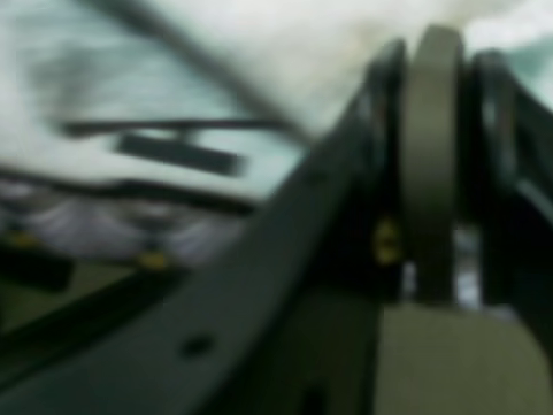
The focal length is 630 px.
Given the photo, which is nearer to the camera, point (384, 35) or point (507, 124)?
point (507, 124)

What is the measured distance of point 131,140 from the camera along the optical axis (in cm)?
17.9

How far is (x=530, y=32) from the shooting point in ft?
0.466

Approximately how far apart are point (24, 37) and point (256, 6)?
0.064 metres

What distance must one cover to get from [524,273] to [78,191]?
0.439 ft

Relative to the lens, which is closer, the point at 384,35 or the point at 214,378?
the point at 214,378

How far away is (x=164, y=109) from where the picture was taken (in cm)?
17.6

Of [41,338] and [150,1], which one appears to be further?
[41,338]

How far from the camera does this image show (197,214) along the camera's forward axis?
0.180m

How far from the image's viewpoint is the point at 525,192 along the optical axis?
82mm

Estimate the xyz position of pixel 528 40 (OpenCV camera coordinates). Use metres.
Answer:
(0.060, -0.040, 0.143)

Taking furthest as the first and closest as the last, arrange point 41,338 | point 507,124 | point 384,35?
point 41,338
point 384,35
point 507,124

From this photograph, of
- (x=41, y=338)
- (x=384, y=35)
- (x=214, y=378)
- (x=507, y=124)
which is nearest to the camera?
(x=214, y=378)

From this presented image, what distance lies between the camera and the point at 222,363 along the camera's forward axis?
0.200 feet

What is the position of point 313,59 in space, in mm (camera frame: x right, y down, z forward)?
(9, -38, 162)

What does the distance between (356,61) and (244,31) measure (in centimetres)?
3.0

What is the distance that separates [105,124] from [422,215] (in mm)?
111

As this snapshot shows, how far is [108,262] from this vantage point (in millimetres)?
194

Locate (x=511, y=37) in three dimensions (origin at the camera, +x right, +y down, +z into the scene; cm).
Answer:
(5.6, -4.1, 14.4)

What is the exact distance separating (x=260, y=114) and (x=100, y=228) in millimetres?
55

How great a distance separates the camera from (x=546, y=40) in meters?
0.141

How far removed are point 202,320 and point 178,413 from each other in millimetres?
13

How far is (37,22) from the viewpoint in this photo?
0.186 metres
